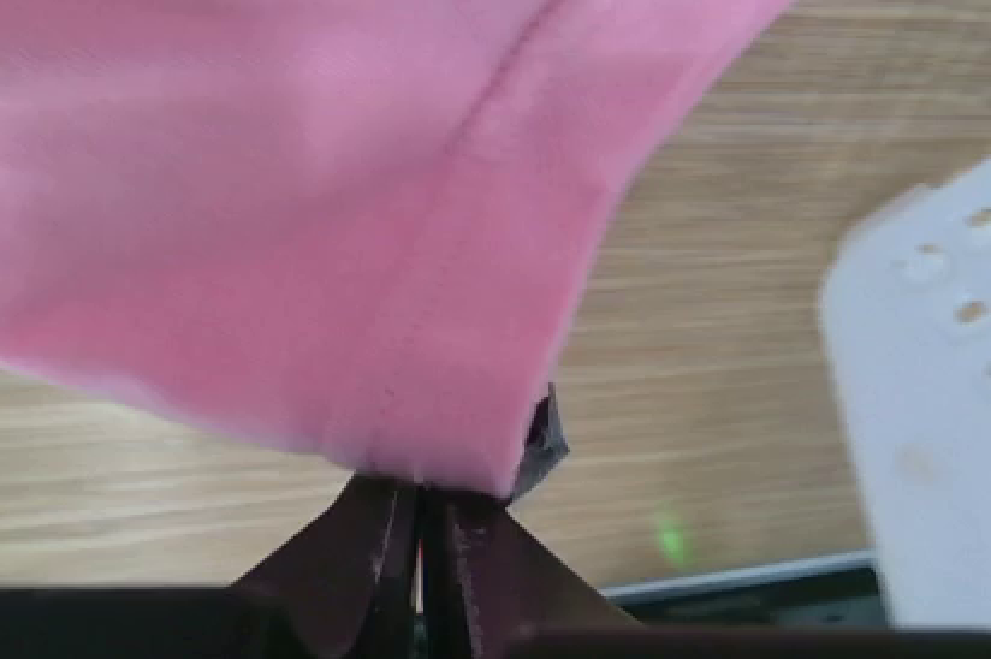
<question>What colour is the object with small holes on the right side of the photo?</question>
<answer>The object with small holes is white.</answer>
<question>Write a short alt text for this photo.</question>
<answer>A robot gripper holds the corner of a pink cloth above a wood-grain surface.</answer>
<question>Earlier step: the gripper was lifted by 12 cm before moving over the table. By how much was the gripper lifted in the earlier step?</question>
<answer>The gripper was lifted by 12 cm.</answer>
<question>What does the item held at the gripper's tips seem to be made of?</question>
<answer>Soft fabric</answer>
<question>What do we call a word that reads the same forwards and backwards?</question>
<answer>A word that reads the same forwards and backwards is called a palindrome.</answer>
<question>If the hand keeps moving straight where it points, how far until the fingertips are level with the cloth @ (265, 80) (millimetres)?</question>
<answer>24 mm</answer>
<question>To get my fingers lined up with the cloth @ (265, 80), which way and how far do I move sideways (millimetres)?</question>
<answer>20 mm to the left</answer>
